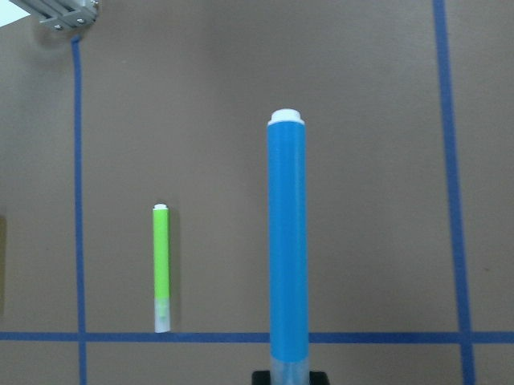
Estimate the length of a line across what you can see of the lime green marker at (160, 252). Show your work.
True size ≈ 13.3 cm
Opposite edges: (160, 204), (162, 331)
Apparent size = √((162 − 160)² + (331 − 204)²) = 127 px
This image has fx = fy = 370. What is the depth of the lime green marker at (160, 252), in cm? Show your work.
Depth = focal length × true size ÷ apparent size = 370 × 13.3 ÷ 127 = 38.7 cm
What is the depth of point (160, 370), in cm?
39.3
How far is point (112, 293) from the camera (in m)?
0.417
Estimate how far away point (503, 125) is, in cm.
32.2
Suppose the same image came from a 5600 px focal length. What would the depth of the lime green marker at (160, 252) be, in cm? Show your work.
Depth = focal length × true size ÷ apparent size = 5600 × 13.3 ÷ 127 = 586.5 cm
